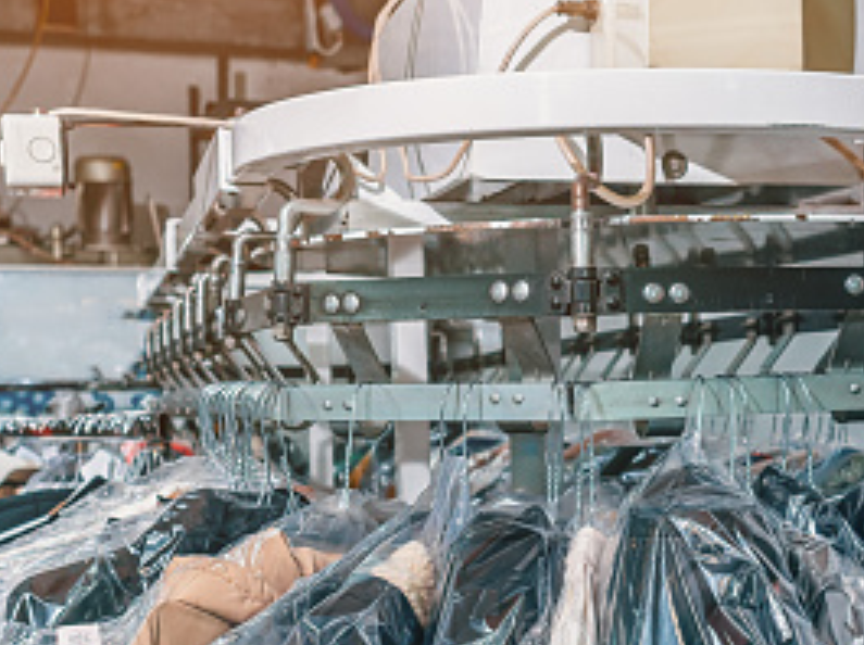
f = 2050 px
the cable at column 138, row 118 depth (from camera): 9.9 ft.
